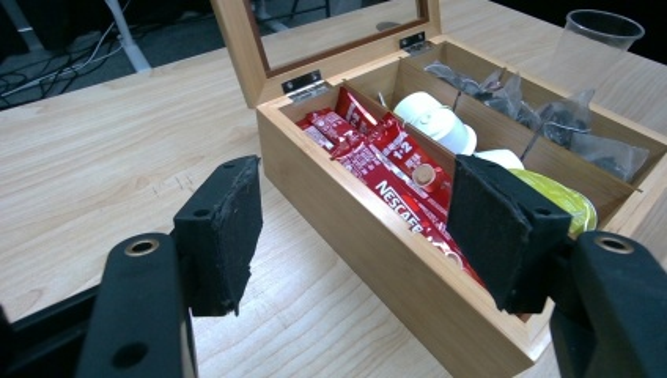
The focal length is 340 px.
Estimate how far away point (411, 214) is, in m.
0.206
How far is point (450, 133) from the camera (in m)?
0.249
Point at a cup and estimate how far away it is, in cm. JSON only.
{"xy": [420, 109], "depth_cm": 28.1}
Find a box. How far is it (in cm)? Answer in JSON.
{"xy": [485, 342], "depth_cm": 16.3}
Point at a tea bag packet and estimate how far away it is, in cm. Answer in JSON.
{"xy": [617, 156], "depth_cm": 24.3}
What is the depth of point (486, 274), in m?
0.088
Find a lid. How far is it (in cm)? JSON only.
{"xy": [354, 35], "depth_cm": 30.7}
